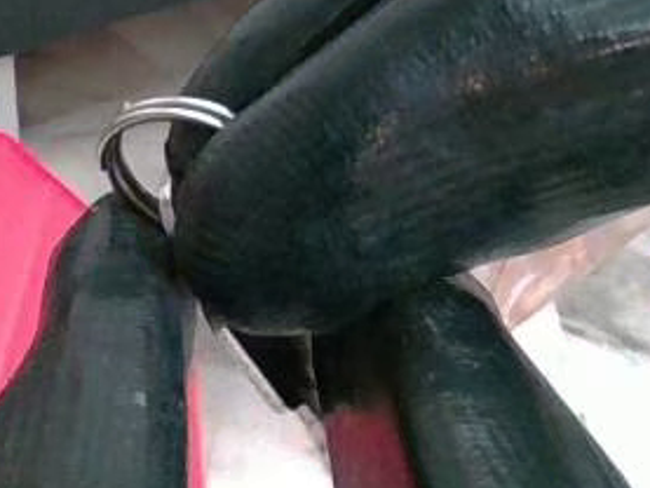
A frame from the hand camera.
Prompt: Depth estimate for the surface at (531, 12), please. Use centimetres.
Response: 6.6

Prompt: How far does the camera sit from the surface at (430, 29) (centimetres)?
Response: 6.8

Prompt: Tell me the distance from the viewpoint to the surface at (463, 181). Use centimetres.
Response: 6.8

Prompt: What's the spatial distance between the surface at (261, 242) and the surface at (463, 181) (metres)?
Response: 0.016

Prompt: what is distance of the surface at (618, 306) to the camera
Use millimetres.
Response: 1287

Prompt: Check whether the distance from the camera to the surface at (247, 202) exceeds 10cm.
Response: No.

